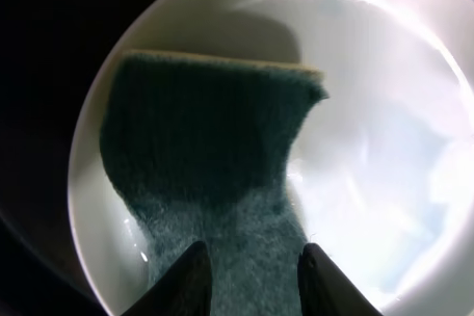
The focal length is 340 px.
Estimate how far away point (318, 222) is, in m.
0.155
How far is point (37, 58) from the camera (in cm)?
12.7
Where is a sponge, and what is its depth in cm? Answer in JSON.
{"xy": [205, 114], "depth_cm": 11.1}
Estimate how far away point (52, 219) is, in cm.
14.0
